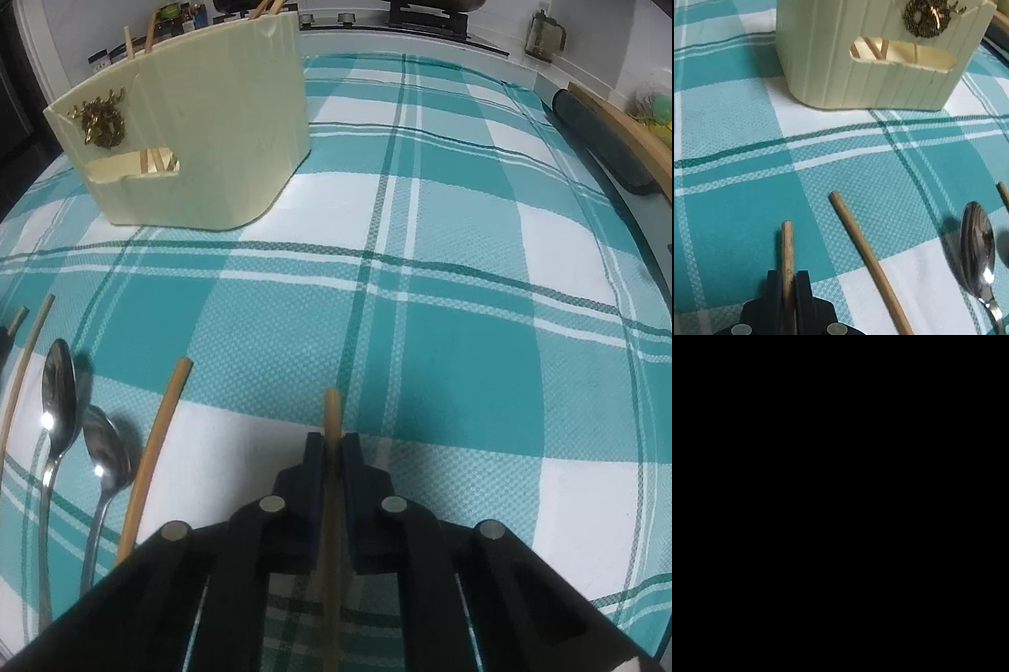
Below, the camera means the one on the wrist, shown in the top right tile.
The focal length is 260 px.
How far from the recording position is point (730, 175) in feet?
0.497

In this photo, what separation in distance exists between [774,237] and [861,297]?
0.191ft

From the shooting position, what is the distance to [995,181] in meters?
0.211

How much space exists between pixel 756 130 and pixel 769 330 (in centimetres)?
14.2

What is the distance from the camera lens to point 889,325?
121mm

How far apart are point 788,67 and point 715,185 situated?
0.367 ft

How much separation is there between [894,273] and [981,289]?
0.065 metres

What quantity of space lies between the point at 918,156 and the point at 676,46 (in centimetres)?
27.7

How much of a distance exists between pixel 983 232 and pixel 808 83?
156 millimetres

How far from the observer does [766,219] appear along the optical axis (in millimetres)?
141

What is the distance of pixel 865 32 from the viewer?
15.6cm

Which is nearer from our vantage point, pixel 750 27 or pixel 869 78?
pixel 869 78

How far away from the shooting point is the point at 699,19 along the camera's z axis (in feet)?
0.927

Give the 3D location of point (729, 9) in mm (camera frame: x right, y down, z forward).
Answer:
(-145, -241, 310)

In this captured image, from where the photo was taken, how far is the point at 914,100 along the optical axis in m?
0.221

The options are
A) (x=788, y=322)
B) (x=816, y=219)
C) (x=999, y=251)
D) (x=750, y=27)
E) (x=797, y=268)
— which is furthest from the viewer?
(x=750, y=27)

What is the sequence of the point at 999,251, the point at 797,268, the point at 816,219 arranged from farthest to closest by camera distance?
1. the point at 999,251
2. the point at 816,219
3. the point at 797,268

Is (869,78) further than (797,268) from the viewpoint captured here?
Yes

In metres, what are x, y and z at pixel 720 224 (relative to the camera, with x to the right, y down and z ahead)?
(-0.067, 0.031, 0.131)

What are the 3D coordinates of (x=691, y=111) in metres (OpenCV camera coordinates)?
(-0.113, -0.048, 0.177)

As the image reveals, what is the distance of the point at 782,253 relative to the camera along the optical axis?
0.419ft

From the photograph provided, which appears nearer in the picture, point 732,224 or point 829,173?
point 732,224

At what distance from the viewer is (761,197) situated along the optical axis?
0.484ft
